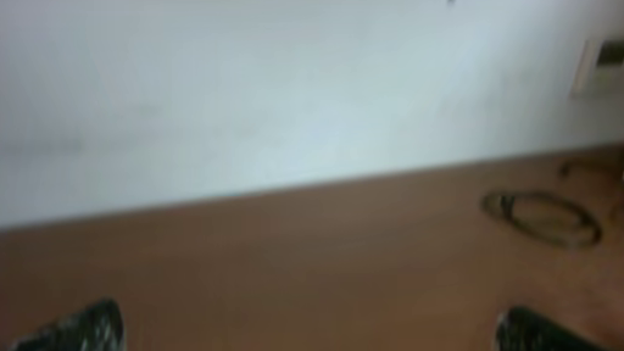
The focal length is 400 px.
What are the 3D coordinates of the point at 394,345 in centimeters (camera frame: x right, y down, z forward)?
(9.1, 18.8, 43.1)

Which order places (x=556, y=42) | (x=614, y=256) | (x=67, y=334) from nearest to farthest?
(x=67, y=334)
(x=614, y=256)
(x=556, y=42)

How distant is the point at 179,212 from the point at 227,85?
0.739 feet

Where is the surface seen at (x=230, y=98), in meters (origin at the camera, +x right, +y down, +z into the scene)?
(-0.133, -0.127, 0.657)

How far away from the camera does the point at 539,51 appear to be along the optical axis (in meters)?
0.789

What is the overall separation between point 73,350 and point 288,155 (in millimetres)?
662

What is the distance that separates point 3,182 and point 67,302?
0.262 metres

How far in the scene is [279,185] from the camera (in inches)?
29.65

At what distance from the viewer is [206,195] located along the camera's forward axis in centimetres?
71.9

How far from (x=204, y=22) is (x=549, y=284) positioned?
612mm

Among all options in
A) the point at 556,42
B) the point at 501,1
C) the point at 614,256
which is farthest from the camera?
the point at 556,42

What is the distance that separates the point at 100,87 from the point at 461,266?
58.7 cm

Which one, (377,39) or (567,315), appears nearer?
(567,315)

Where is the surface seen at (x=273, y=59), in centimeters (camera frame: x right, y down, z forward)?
(-6.2, -18.9, 64.8)

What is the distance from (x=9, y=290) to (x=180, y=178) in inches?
11.21

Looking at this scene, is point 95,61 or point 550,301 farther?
point 95,61

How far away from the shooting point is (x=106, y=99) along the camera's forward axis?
605 mm

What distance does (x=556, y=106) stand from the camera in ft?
2.842

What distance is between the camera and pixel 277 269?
0.543m

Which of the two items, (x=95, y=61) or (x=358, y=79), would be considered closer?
(x=95, y=61)

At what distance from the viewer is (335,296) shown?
0.497 meters

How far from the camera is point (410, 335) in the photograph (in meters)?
0.443

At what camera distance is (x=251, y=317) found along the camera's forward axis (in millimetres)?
467
